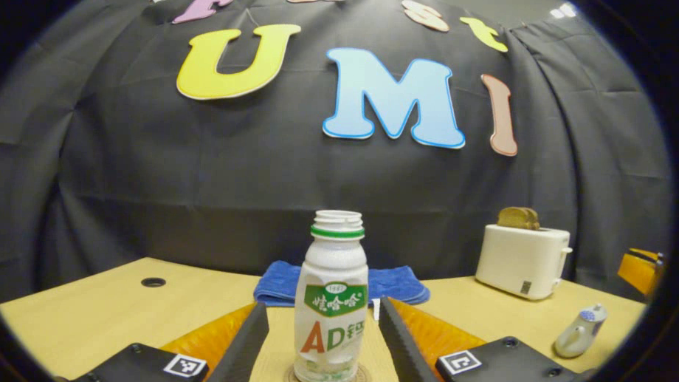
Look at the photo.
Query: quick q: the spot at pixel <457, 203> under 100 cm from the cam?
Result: Yes
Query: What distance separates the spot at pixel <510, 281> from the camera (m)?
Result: About 0.349 m
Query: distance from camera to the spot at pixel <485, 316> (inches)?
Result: About 11.3 in
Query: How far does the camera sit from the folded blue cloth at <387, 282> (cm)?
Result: About 45.1 cm
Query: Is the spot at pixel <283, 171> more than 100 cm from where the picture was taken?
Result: No
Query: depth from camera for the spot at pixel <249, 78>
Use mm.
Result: About 511 mm
